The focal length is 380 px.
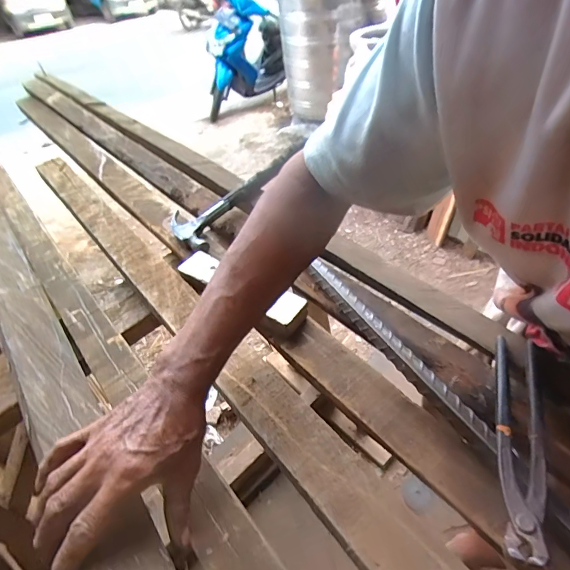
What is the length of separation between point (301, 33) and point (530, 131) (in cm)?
246.8

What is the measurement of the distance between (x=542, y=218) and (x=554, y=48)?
4.38 inches

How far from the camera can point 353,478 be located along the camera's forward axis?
0.349m

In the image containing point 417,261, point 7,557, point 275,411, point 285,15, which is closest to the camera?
point 275,411

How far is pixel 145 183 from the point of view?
2.636ft

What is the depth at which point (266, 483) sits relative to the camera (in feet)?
3.693

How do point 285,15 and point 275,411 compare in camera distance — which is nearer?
point 275,411

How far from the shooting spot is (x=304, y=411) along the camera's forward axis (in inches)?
15.67

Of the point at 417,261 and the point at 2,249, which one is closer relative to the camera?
the point at 2,249

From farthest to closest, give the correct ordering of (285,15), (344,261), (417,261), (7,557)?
(285,15)
(417,261)
(7,557)
(344,261)

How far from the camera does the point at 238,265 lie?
363 mm

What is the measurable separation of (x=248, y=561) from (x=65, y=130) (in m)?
1.079

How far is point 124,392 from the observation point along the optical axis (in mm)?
456

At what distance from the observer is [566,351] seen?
0.392 m

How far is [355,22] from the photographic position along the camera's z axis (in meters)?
2.152

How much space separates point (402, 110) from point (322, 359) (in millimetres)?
291

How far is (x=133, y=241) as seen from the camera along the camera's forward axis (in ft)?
2.033

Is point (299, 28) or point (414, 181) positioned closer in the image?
point (414, 181)

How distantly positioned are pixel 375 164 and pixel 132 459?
0.998ft

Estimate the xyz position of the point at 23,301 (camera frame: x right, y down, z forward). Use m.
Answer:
(-0.359, 0.023, 0.522)

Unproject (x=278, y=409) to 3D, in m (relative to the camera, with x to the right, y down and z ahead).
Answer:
(-0.007, 0.131, 0.398)

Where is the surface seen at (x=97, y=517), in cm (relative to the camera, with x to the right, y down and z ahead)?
(-14.0, 17.3, 28.4)

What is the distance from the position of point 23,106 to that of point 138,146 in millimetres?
583
